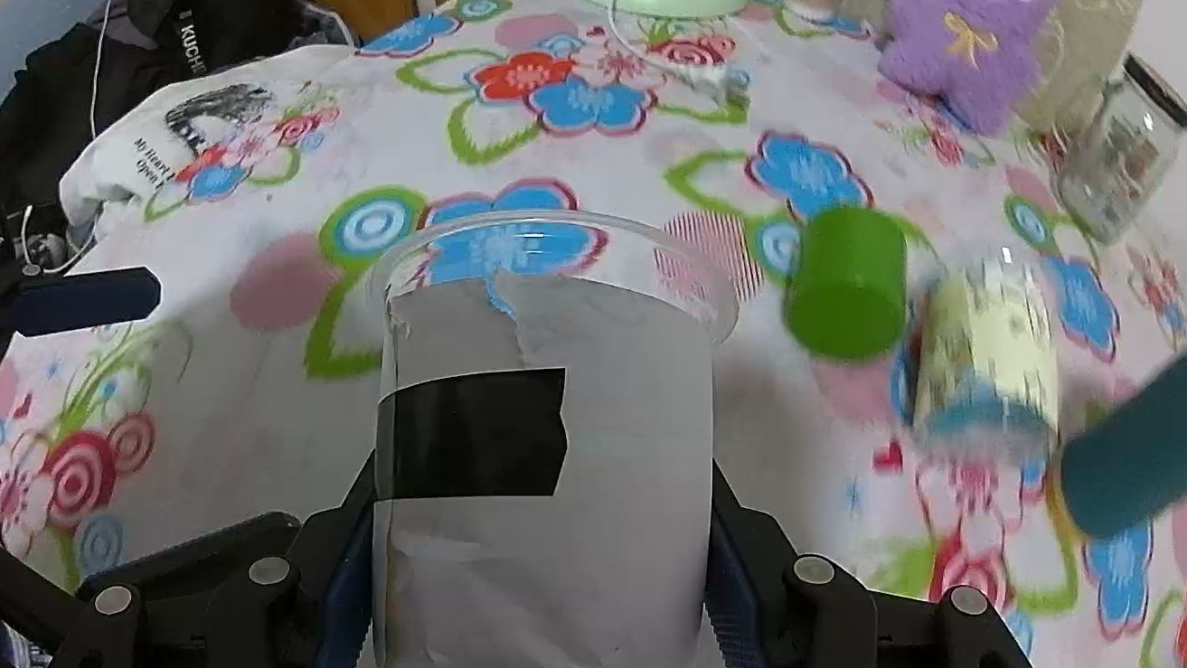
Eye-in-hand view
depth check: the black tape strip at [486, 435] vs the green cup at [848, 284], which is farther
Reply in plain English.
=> Comparing how far the black tape strip at [486, 435] and the green cup at [848, 284] are from the camera, the farther is the green cup.
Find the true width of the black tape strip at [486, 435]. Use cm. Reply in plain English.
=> In reality, the black tape strip at [486, 435] is 1.8cm wide.
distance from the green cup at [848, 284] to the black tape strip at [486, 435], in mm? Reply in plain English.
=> The vector from the green cup at [848, 284] to the black tape strip at [486, 435] has a length of 162mm.
